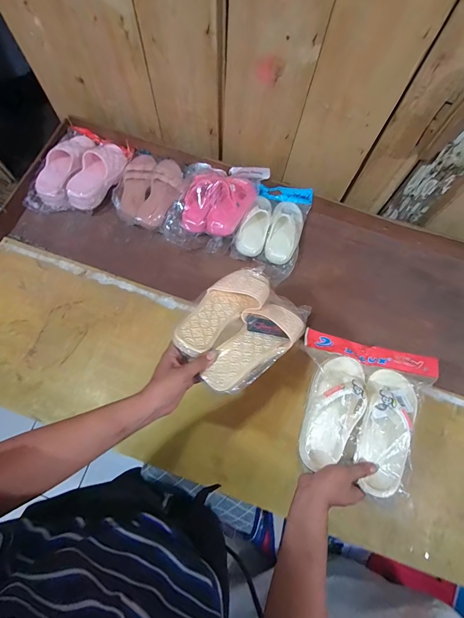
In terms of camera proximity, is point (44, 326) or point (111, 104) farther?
point (111, 104)

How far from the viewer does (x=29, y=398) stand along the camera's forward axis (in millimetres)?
732

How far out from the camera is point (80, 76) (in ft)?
2.781

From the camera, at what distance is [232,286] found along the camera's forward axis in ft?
1.855

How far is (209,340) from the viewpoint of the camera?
502 millimetres

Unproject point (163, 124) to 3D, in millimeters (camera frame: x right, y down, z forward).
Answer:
(-205, -552, 909)

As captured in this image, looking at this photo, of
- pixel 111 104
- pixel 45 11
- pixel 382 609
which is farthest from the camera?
pixel 111 104

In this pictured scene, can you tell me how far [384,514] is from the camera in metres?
0.686

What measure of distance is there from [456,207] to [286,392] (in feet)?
2.262

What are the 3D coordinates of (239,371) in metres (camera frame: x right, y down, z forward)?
(0.013, 0.098, 0.478)

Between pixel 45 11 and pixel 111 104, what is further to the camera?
pixel 111 104

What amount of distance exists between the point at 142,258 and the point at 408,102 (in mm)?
741

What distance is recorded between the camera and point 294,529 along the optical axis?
438mm

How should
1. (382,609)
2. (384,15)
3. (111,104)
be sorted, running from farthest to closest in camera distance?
(111,104) > (382,609) > (384,15)

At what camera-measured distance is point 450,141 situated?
0.656m

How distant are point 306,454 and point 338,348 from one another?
203mm

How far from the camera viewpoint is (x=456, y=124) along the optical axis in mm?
618

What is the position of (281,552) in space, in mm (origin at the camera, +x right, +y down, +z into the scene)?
(70, 346, 430)

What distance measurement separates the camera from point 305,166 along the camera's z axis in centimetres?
89.6

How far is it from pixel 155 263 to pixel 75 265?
20.7 cm

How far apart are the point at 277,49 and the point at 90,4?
0.443 meters

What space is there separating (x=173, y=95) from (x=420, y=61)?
0.582m

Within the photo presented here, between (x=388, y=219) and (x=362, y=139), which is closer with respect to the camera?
(x=362, y=139)
